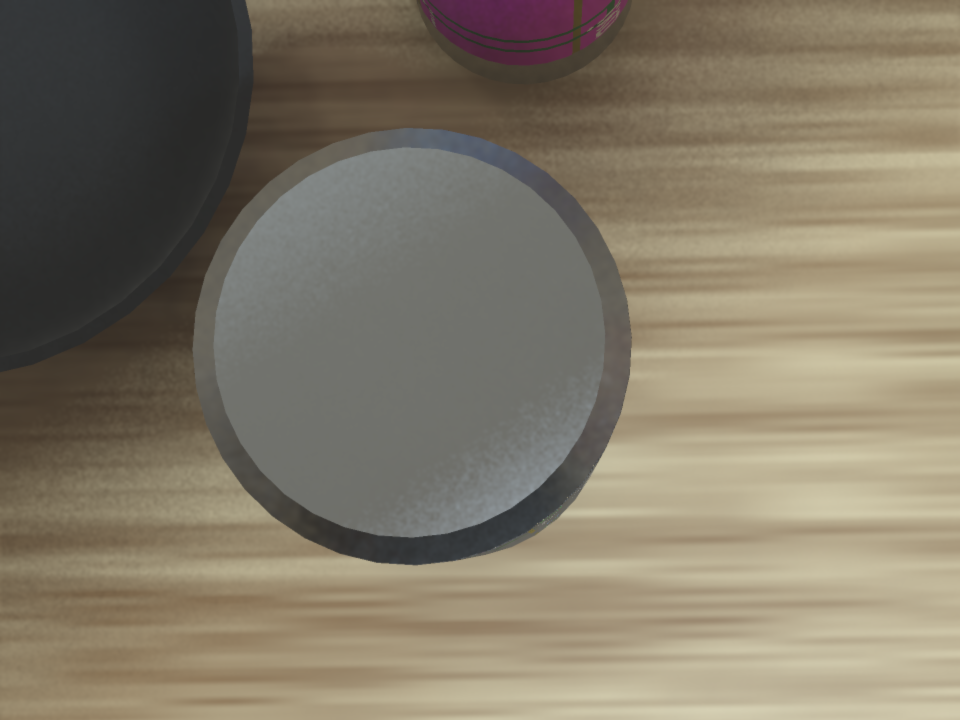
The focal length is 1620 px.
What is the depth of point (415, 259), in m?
0.241
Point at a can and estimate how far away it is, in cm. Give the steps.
Pixel: (412, 347)
Endpoints: (194, 335), (630, 358)
Span in the image = sqrt((630 - 194)^2 + (358 - 335)^2) = 437 px
Actual span: about 6.5 cm
Distance from the camera = focal length * actual span / span in the image = 1620 * 6.5 / 437 = 24.1 cm
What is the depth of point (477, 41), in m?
0.342
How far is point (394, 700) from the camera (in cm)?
35.4
